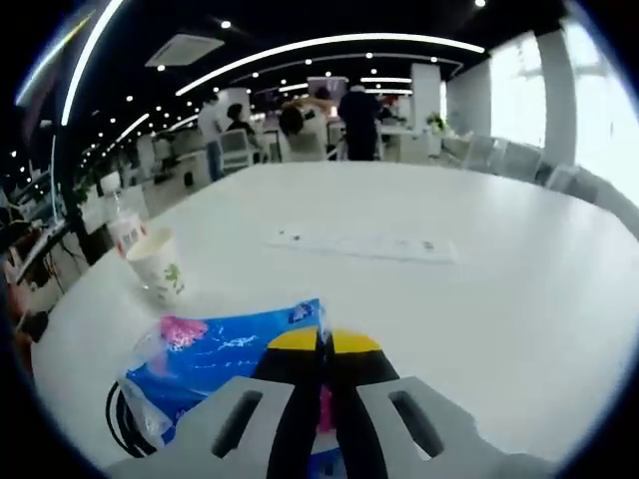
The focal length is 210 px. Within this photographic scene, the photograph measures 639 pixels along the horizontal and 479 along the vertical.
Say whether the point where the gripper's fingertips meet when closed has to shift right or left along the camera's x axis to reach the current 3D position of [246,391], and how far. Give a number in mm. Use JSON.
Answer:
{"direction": "left", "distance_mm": 36}

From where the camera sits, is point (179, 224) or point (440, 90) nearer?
point (179, 224)

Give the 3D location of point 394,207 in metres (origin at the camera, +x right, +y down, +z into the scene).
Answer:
(0.138, -0.056, 0.396)

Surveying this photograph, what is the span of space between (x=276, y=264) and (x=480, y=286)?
0.260 meters

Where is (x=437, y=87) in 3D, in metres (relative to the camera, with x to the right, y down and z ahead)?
(2.783, -3.628, 3.680)

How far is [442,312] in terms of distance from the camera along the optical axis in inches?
6.98

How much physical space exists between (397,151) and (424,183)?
2.430 meters

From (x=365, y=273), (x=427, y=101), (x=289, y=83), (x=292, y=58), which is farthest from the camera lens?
(x=289, y=83)

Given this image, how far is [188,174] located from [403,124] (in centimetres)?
555.8

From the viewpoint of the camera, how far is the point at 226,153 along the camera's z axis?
7.885 feet

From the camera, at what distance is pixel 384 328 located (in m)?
0.174

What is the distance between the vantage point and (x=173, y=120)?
376.4cm

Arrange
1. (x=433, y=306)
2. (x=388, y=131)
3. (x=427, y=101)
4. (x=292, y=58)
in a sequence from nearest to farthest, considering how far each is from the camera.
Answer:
(x=433, y=306), (x=388, y=131), (x=292, y=58), (x=427, y=101)

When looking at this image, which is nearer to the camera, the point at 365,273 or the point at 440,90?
the point at 365,273

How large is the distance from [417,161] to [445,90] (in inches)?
152.54

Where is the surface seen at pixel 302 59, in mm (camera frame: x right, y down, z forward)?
(-513, -4110, 3658)

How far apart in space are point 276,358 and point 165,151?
557.1 centimetres

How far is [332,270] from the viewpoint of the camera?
25.3cm

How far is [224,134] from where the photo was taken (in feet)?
7.444

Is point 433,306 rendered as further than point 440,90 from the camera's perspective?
No

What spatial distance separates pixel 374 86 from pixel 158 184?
596.5 centimetres

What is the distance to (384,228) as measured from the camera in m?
0.330

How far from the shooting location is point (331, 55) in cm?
355.3

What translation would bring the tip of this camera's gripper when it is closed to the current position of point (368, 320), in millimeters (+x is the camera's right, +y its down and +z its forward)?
(31, 25, 57)

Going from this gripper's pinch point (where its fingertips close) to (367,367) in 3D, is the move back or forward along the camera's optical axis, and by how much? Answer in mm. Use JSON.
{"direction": "back", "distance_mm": 60}

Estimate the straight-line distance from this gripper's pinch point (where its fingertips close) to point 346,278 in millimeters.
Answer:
111

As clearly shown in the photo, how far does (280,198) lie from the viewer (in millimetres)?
492
